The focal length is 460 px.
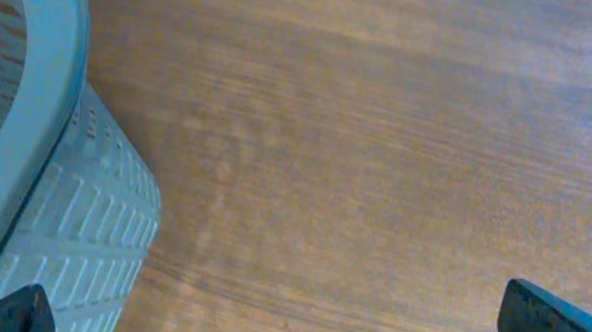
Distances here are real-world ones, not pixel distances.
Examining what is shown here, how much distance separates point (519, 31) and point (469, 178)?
0.164m

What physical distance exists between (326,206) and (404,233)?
7.2 cm

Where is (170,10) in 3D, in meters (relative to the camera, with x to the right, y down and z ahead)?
(-0.133, -0.164, 0.470)

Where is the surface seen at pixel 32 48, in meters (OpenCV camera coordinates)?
(-0.083, -0.037, 0.138)

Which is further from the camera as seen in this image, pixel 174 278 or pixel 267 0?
pixel 267 0

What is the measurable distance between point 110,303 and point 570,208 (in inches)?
15.27

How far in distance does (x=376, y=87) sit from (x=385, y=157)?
0.071 m

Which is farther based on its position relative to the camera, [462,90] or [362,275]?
[462,90]

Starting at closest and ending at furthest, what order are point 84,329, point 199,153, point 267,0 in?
point 84,329 → point 199,153 → point 267,0

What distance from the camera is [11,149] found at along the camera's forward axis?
13.2 centimetres

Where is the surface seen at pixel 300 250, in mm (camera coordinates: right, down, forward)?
(4, 73, 402)

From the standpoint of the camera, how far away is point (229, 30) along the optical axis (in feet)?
1.514

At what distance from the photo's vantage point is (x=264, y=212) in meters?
0.412

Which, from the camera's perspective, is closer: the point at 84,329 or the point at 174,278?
the point at 84,329

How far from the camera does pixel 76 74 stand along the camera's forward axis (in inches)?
5.52

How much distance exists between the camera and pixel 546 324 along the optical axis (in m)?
0.082

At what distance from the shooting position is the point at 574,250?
0.398m

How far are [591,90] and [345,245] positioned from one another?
278 millimetres

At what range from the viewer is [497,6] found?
18.17 inches

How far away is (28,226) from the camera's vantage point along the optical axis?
17.0 centimetres

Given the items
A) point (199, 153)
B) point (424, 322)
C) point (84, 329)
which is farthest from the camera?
point (199, 153)

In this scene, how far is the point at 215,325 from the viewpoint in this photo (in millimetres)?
387

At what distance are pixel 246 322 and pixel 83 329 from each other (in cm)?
14.1
